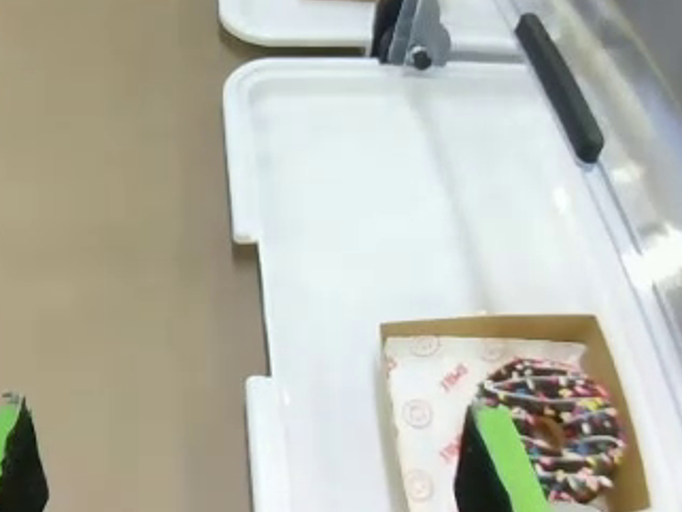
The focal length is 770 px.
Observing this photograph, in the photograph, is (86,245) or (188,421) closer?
(188,421)

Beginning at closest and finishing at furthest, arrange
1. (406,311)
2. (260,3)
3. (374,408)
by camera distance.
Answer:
(374,408) < (406,311) < (260,3)

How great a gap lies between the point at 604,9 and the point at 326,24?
287 millimetres

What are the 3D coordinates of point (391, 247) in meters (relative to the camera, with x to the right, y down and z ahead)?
(0.034, -0.005, 0.515)

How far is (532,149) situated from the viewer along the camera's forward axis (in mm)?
591

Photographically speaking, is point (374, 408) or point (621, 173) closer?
point (621, 173)

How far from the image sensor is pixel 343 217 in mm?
523

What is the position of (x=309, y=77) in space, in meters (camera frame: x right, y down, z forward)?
(-0.023, -0.138, 0.586)

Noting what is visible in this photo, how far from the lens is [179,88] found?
23.35 inches

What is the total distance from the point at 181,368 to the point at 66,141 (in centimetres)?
21.1

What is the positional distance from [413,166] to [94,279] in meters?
0.242

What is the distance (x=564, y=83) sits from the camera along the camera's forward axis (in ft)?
1.079

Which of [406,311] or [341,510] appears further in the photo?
[406,311]

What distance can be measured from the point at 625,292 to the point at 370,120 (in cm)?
22.9

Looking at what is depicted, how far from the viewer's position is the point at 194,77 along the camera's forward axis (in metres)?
0.602

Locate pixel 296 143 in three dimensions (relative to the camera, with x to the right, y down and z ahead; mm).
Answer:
(-32, -82, 559)

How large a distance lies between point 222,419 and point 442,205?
0.726 feet

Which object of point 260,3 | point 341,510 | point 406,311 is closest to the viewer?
point 341,510

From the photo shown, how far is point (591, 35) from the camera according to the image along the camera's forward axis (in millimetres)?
378

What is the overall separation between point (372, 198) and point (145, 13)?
28.6 centimetres

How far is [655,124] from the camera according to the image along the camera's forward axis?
363 mm

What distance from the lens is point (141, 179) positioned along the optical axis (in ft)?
1.738

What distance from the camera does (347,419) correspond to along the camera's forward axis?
434 mm
